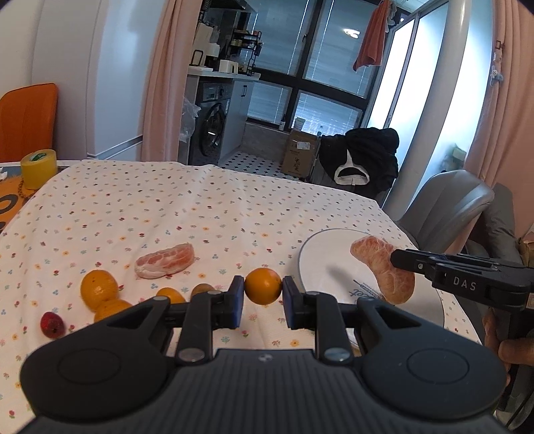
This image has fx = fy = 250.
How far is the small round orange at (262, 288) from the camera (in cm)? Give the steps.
True size: about 2.3 cm
Edges: (262, 305), (263, 267)
Size in pixels = sqrt((263 - 262)^2 + (305 - 267)^2) = 38 px
Distance from the camera = focal length * true size / size in pixels = 250 * 2.3 / 38 = 15.1 cm
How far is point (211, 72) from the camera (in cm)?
138.8
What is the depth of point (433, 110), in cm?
96.8
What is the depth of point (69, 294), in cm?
18.7
